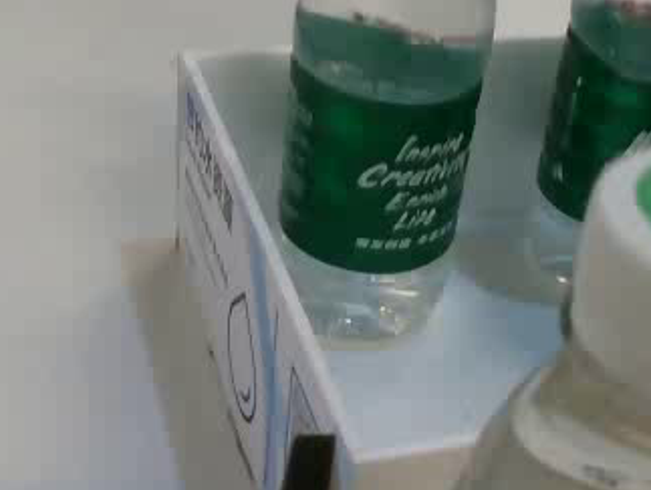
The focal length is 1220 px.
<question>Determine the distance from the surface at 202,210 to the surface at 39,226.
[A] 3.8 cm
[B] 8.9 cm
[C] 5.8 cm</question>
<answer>B</answer>
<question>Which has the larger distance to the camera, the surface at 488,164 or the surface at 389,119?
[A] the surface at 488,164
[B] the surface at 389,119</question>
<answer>A</answer>
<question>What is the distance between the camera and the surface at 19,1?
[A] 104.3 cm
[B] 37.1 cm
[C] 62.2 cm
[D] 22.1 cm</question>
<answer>C</answer>
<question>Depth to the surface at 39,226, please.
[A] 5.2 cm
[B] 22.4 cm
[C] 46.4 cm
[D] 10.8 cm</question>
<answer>C</answer>
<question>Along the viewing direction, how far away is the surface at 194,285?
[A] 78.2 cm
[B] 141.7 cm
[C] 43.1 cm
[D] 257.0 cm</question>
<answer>C</answer>
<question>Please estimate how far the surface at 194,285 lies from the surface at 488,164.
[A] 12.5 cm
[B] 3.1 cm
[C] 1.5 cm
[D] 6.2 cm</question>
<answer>A</answer>
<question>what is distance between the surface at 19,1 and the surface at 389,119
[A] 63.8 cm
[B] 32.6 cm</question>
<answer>B</answer>
